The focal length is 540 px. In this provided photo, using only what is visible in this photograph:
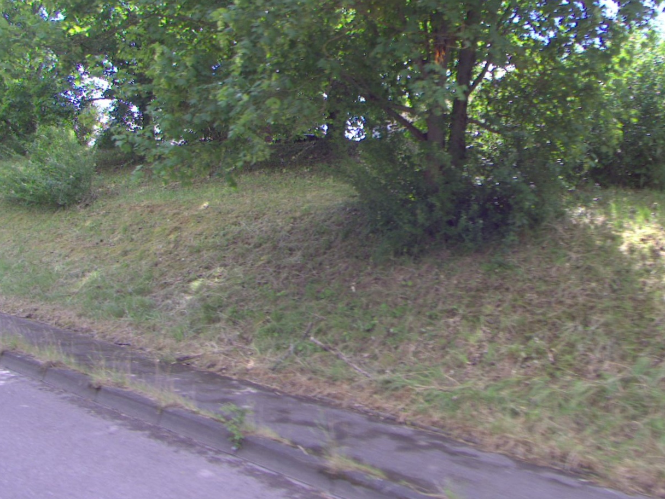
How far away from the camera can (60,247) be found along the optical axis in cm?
1318

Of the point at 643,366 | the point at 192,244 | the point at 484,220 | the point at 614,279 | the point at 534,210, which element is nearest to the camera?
the point at 643,366

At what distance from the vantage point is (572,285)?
6.81 metres

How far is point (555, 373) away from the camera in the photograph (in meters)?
5.52

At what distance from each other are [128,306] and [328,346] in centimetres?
391

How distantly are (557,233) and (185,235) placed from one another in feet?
25.2

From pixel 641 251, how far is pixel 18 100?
22.4 m

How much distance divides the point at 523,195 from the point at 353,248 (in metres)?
3.15

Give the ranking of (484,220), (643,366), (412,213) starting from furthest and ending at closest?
(412,213), (484,220), (643,366)

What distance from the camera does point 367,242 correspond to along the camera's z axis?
9.65 m

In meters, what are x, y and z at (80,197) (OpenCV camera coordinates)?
(-6.79, -1.31, 15.79)

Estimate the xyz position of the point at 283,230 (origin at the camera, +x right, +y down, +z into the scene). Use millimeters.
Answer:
(-953, -365, 11060)

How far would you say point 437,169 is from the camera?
25.4 feet

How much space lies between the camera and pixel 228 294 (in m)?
9.20

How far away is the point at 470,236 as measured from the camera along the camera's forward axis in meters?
8.32

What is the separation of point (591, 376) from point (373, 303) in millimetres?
3281

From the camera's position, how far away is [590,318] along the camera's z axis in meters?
6.19

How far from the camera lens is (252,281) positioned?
939 centimetres

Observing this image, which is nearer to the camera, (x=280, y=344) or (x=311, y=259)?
(x=280, y=344)

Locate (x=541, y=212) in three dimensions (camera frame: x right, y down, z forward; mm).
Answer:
(3194, -561, 7982)

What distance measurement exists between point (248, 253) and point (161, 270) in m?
1.64

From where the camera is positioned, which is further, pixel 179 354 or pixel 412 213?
pixel 412 213

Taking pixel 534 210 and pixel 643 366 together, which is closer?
pixel 643 366
